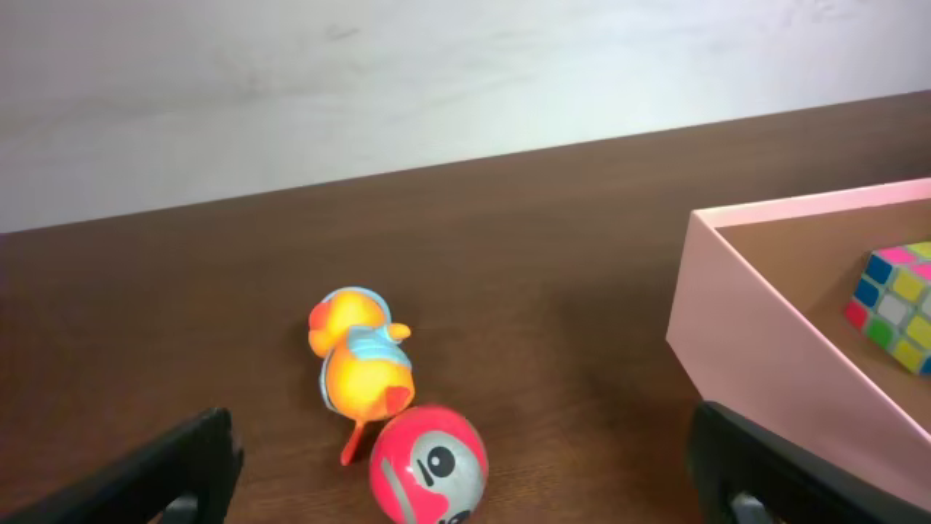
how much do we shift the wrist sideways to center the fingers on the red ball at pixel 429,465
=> left 1.7 cm
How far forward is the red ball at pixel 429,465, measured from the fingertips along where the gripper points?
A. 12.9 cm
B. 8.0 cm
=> B. 8.0 cm
